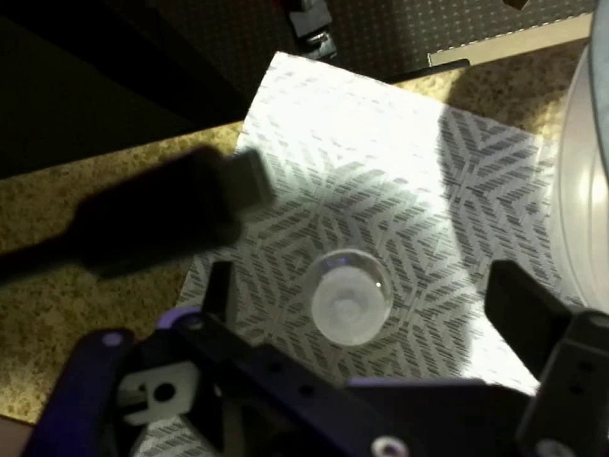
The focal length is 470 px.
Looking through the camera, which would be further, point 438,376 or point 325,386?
point 438,376

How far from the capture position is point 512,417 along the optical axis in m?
0.089

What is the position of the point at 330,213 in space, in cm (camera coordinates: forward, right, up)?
(24.6, 1.3, 0.8)

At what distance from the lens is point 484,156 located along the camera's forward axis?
0.237 meters

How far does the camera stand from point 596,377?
3.66 inches

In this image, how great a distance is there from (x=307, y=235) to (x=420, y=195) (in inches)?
2.40

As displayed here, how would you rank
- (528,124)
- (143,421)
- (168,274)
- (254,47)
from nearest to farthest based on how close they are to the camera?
(143,421), (528,124), (168,274), (254,47)

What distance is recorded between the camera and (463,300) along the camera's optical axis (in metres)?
0.239

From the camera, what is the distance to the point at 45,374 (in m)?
0.264

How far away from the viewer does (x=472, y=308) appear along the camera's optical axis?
23.9 centimetres

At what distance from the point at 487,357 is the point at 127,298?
194mm

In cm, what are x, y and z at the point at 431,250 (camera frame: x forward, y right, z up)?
(24.1, 6.4, -1.1)

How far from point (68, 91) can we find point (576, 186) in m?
1.150

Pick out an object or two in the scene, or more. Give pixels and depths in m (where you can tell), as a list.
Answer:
- blurred dark plug (164, 212)
- patterned mat (405, 191): 0.242 m
- small clear bottle (350, 297)

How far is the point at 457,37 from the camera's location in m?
1.013

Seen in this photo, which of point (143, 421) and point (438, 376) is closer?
point (143, 421)

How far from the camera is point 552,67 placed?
0.234 m

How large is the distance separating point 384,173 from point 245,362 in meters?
0.168
